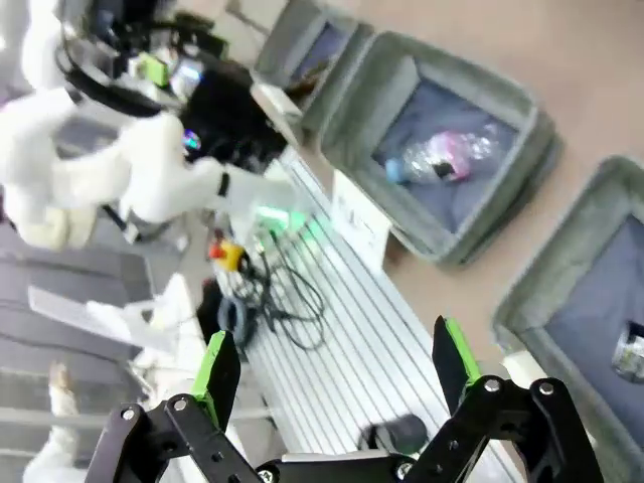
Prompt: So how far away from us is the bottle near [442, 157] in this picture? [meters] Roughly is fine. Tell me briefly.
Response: The bottle near [442, 157] sits about 0.43 metres away.

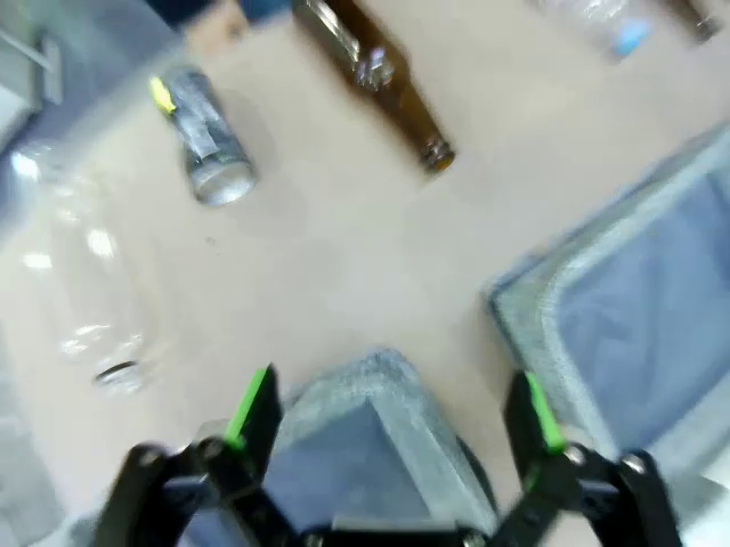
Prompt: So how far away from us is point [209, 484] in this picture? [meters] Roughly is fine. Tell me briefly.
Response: Point [209, 484] sits about 0.09 metres away.

